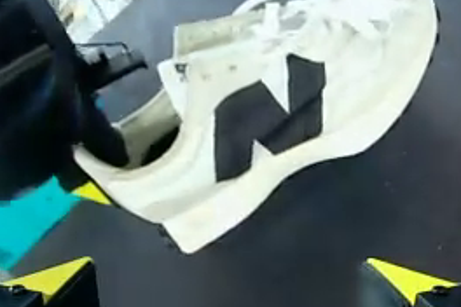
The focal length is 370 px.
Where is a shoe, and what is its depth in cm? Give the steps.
Location: (282, 86)
Opposite edges: (220, 20), (308, 165)
Apparent size = √((308 − 220)² + (165 − 20)²) = 170 px
Physical size ≈ 11.4 cm
Distance = focal length × physical size ÷ apparent size = 370 × 11.4 ÷ 170 = 24.8 cm
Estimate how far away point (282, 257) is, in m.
0.323
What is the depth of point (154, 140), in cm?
26.5
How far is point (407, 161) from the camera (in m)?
0.313
